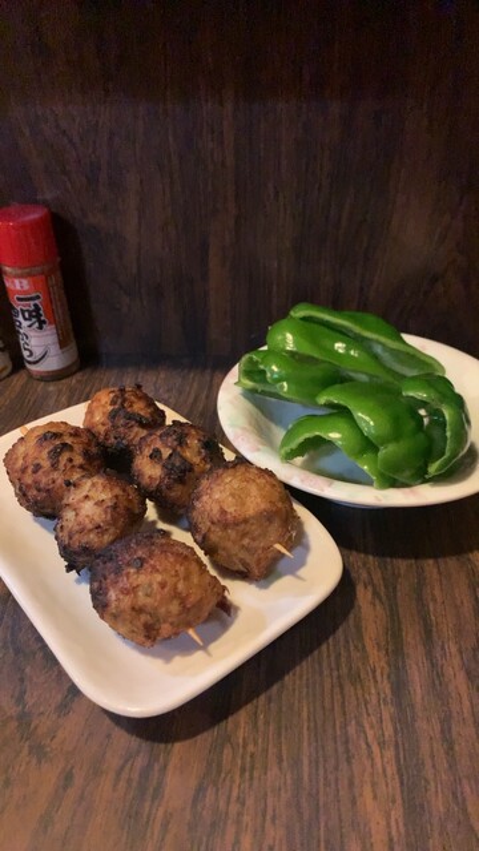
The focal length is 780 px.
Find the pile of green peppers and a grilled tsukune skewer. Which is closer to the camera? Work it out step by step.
Pile of green peppers: at (361, 394), depth: about 33.2 cm
Grilled tsukune skewer: at (153, 588), depth: about 27.0 cm
Compare the depths: 27.0 < 33.2
Closer to the camera: grilled tsukune skewer
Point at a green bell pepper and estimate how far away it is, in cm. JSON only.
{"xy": [370, 337], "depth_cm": 37.0}
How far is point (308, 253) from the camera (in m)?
0.41
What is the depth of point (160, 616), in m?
0.27
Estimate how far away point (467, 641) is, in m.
0.30
